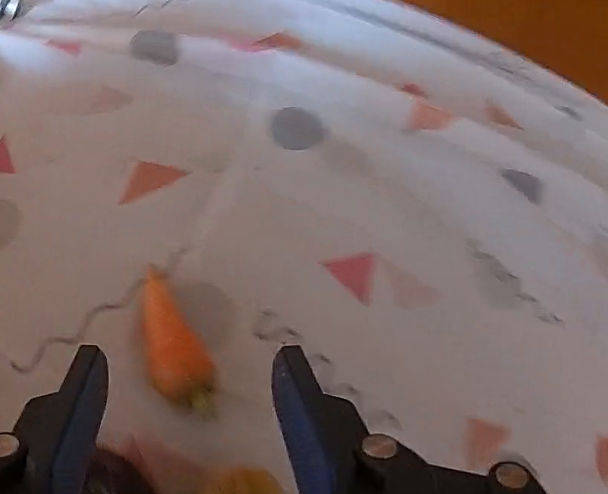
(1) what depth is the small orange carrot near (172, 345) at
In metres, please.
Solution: 0.148 m
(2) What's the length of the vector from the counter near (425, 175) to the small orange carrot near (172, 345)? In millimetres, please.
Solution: 162 mm
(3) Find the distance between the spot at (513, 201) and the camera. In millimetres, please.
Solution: 245 mm
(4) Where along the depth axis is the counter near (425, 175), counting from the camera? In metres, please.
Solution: 0.244 m
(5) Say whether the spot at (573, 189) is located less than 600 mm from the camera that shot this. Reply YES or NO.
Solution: YES
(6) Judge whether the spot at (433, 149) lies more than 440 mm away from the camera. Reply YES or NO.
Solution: NO
